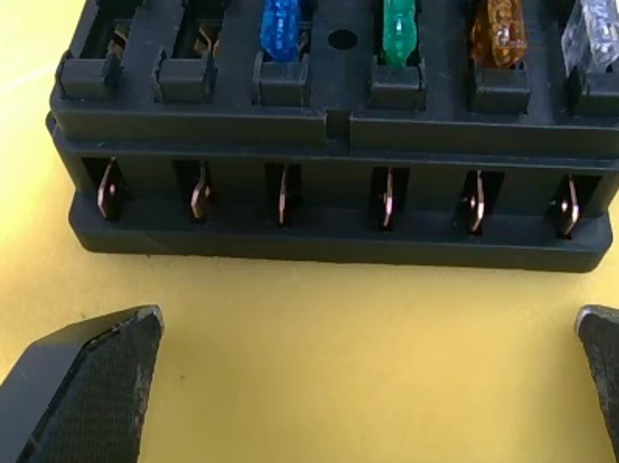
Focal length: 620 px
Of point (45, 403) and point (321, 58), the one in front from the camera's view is point (45, 403).
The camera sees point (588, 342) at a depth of 9.7 cm.
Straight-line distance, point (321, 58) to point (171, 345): 5.4 cm.
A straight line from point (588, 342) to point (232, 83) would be 7.0 cm long.
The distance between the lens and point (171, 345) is 10.5 cm.
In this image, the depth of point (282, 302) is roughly 10.8 cm.
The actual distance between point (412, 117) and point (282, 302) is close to 3.9 cm.
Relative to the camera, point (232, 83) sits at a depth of 9.8 cm.
